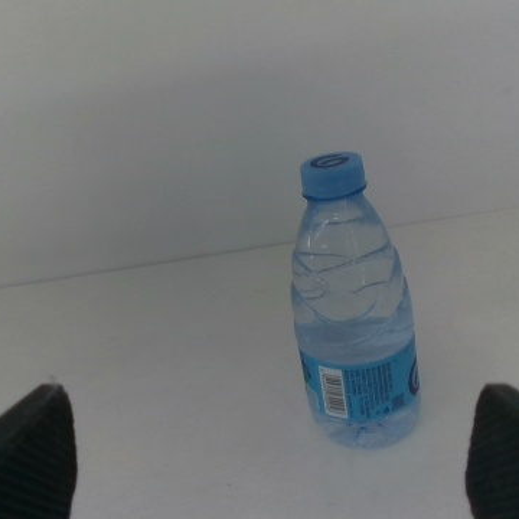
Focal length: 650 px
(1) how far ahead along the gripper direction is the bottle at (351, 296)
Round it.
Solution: Approx. 20 centimetres
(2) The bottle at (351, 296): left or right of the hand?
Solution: Right
